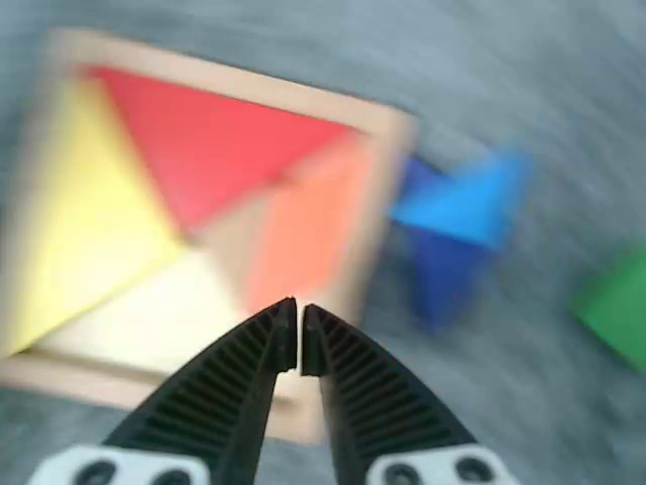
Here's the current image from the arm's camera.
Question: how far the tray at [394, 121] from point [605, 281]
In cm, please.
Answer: ~9.5 cm.

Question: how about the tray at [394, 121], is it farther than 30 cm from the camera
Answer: No.

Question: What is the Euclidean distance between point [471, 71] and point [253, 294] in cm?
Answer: ~11.0 cm.

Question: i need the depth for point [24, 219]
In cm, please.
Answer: ~15.6 cm.

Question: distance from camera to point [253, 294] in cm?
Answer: ~15.8 cm.

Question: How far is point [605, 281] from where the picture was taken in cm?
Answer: ~16.4 cm.

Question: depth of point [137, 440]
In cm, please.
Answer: ~7.8 cm.

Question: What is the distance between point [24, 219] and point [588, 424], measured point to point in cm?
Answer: ~21.3 cm.

